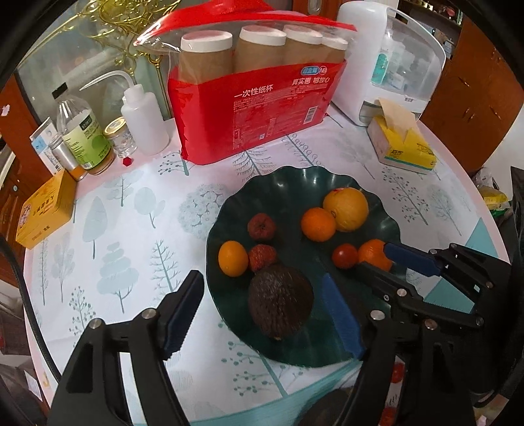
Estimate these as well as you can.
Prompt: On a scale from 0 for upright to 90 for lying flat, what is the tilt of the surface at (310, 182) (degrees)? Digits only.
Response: 64

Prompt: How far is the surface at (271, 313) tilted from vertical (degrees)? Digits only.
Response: 55

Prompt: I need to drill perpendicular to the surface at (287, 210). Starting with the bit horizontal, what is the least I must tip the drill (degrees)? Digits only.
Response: 85

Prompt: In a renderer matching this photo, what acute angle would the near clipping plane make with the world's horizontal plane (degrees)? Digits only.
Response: 30

